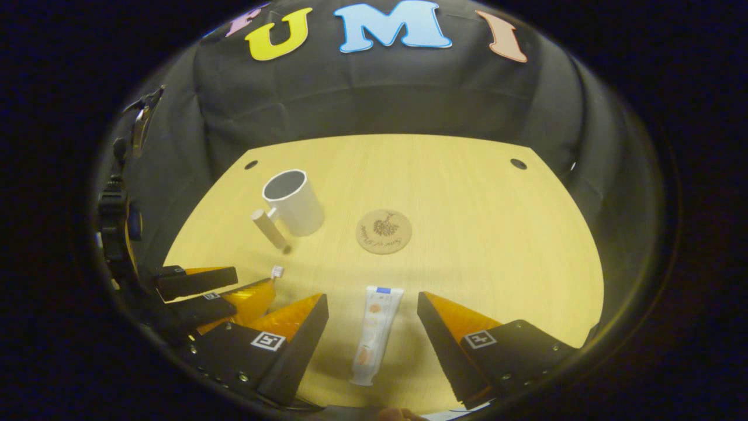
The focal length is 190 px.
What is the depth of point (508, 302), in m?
0.185
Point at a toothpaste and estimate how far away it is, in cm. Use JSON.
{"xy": [383, 297], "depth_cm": 20.7}
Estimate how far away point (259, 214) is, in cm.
19.8
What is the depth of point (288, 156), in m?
0.530
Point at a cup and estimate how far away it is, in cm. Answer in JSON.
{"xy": [289, 196], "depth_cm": 22.3}
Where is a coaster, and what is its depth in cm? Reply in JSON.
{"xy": [383, 228], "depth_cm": 29.1}
